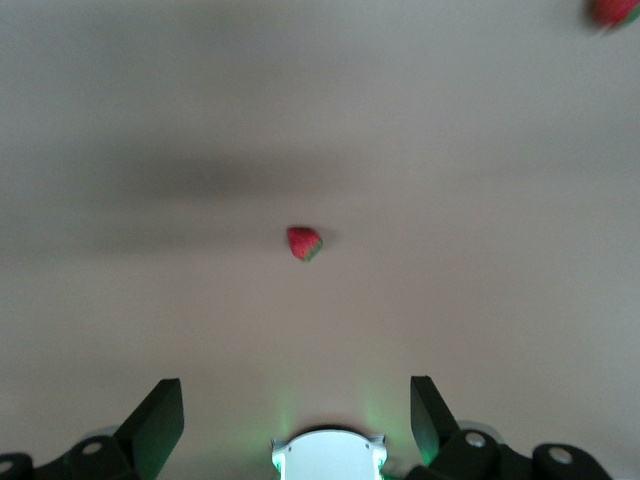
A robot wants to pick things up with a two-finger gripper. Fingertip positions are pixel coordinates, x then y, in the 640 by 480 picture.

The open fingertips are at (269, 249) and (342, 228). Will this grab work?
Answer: Yes

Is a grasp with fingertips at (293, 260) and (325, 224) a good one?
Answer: Yes

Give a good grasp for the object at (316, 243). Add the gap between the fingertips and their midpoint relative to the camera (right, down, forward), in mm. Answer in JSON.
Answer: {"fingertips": [[279, 239], [332, 241]], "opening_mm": 54, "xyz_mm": [-17, -1, 393]}

